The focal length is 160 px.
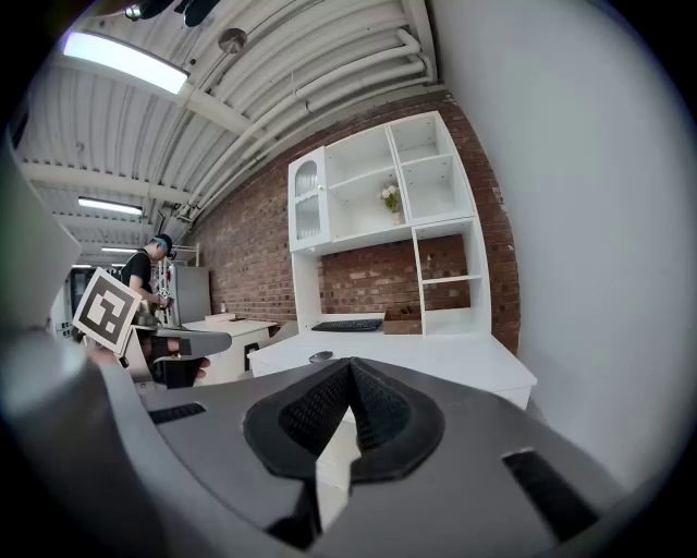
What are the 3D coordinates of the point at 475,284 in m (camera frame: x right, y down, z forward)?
(0.594, 0.036, 0.674)

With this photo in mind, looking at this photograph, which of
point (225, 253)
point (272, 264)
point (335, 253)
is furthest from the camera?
point (225, 253)

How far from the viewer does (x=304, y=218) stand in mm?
943

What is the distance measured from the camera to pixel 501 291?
0.767 meters

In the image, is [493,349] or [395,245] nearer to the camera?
[493,349]

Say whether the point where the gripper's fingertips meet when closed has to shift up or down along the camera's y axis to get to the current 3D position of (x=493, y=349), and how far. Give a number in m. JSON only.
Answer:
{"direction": "down", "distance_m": 0.195}

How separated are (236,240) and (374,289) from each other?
1847mm

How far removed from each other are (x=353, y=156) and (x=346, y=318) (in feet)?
3.634

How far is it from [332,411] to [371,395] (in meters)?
0.028

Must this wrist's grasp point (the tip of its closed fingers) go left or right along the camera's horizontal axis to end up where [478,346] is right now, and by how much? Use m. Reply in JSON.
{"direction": "right", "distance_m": 0.478}

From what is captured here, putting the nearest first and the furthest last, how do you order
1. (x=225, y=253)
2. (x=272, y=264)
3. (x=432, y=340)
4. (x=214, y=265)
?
(x=432, y=340) → (x=272, y=264) → (x=225, y=253) → (x=214, y=265)

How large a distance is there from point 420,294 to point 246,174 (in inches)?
98.38

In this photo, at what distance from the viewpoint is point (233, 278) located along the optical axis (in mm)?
1849

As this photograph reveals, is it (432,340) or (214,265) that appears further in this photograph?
(214,265)

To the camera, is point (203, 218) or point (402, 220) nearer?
point (402, 220)

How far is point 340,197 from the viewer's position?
98.9cm

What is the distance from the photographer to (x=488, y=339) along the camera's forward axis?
518 mm

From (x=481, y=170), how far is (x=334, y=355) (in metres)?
1.381

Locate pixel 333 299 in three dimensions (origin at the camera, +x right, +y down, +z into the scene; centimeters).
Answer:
(-12.5, 16.4, 122.4)

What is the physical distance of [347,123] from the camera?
3.954 ft

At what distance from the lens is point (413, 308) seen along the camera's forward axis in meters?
0.853

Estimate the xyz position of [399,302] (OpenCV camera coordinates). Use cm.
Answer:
(31.3, 16.1, 102.6)

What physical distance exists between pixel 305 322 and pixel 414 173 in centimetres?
108.7

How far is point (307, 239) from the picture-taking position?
0.918 metres

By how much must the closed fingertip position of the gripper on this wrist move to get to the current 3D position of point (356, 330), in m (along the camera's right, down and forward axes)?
(0.042, 0.249, 0.798)

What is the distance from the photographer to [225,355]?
1.001 meters

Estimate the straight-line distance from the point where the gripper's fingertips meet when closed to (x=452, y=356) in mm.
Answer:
546
